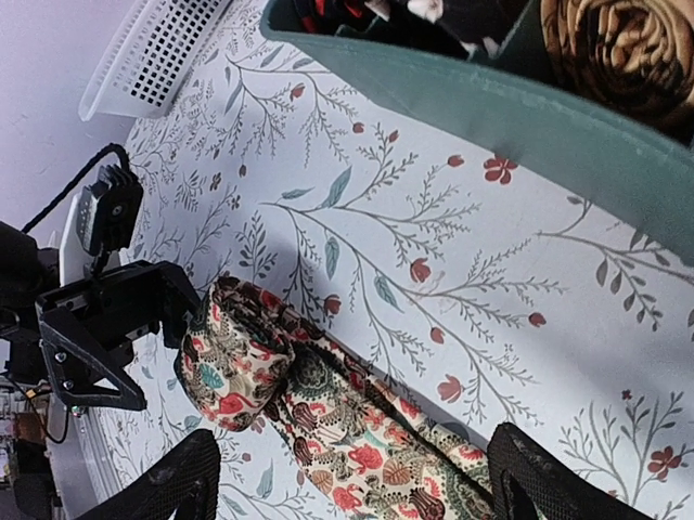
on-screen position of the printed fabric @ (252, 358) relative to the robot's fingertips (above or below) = above
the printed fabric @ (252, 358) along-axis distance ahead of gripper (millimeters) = 70
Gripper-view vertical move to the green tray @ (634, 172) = up
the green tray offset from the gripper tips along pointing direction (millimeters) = 10
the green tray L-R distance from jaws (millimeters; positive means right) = 69
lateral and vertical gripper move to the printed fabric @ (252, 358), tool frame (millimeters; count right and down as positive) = (-47, 28)
